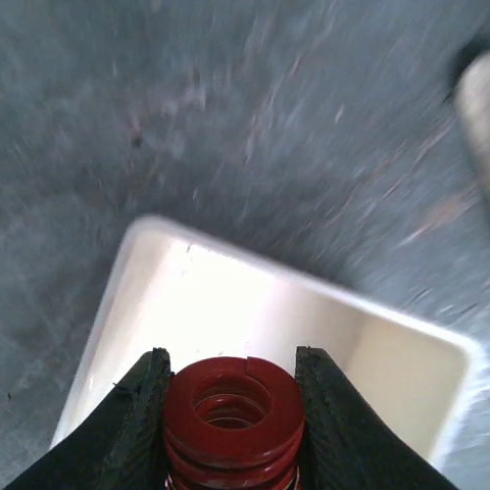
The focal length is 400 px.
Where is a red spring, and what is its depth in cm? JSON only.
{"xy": [234, 415], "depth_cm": 9.5}
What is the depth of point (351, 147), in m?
0.184
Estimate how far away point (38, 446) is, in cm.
19.5
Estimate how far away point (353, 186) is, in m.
0.185
